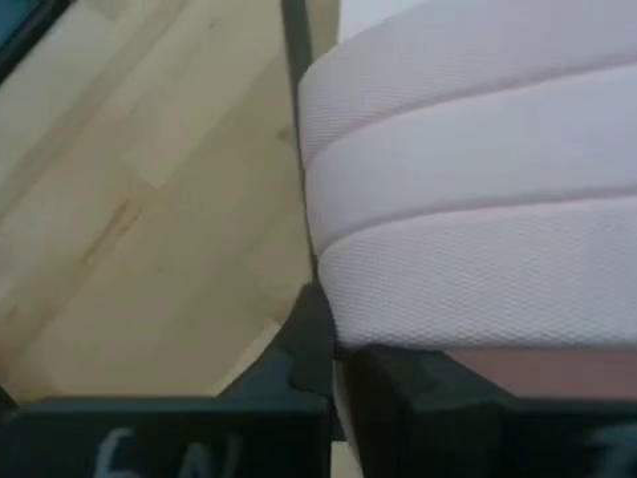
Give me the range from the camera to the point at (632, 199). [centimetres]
7 centimetres

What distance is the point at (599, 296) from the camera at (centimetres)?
7 centimetres

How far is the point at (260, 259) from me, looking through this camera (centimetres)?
35 centimetres

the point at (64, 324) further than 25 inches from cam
no

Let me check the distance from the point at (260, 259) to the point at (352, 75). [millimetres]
269 millimetres

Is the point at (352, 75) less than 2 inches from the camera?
no

